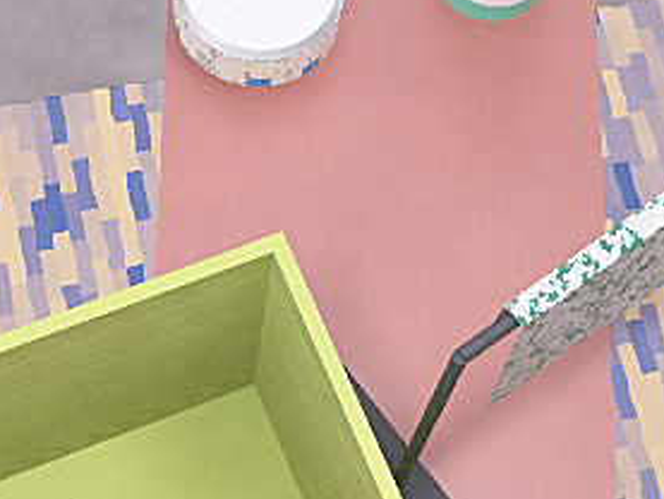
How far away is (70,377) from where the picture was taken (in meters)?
0.70

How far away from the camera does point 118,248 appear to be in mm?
843

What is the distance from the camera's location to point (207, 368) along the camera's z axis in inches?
30.15

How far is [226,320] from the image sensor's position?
0.72 meters

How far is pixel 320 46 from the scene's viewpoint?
0.87m

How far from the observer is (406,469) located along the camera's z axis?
76.5 cm

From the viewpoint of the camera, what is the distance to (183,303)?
26.62 inches
